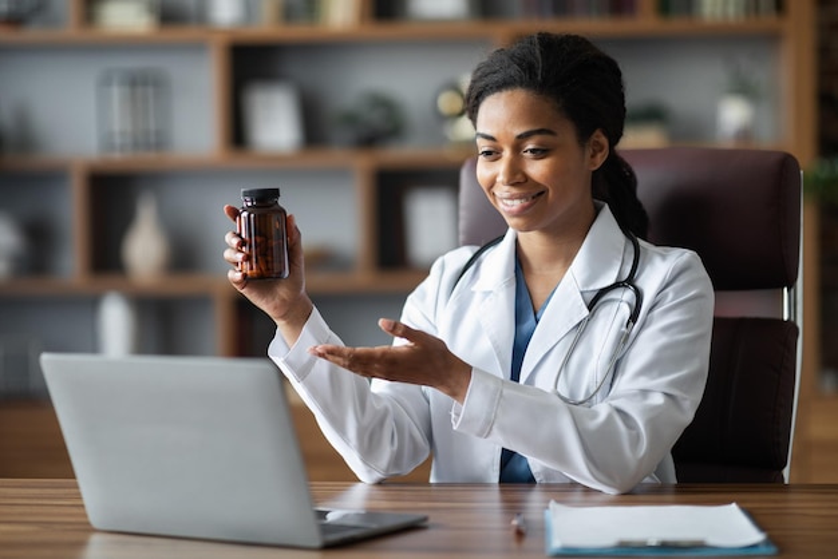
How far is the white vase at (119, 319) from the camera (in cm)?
443.0
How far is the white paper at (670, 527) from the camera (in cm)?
142.4
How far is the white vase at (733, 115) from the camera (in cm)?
429.7
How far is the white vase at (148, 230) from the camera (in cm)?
445.3
